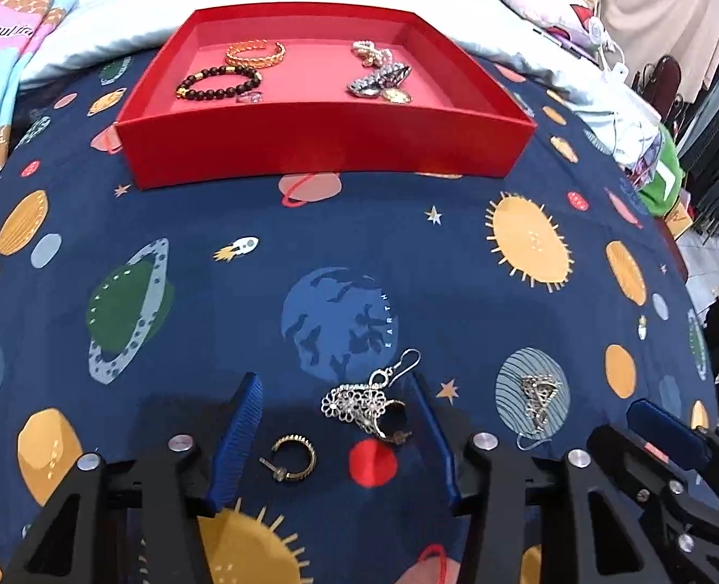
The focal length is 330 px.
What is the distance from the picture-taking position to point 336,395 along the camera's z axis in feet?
0.422

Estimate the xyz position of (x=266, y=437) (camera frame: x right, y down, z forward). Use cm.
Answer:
(-3.5, 5.6, 11.6)

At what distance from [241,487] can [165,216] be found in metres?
0.137

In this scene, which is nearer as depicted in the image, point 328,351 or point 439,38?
point 328,351

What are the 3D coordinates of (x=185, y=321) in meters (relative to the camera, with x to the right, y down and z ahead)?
(-0.075, 0.013, 0.130)

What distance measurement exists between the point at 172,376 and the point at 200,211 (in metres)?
0.086

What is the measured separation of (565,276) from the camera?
183 mm

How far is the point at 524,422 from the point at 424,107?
16.2cm

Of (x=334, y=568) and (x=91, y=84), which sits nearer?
(x=334, y=568)

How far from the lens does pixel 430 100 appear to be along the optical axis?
24.7 cm

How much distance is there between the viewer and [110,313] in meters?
0.123

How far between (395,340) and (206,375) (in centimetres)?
8.1

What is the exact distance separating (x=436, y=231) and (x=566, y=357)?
0.333ft

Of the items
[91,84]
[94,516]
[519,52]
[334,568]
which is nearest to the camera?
[94,516]

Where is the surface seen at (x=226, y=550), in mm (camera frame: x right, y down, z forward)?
(-48, 99, 90)

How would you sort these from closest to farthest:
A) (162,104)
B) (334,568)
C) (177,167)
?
1. (334,568)
2. (177,167)
3. (162,104)

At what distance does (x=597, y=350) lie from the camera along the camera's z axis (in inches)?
6.39

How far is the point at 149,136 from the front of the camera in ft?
0.413

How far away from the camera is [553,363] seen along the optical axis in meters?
0.153

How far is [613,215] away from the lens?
23.4cm

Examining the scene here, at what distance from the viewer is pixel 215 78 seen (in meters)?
0.222

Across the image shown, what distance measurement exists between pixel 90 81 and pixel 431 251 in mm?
393

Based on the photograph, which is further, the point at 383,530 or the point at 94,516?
the point at 383,530
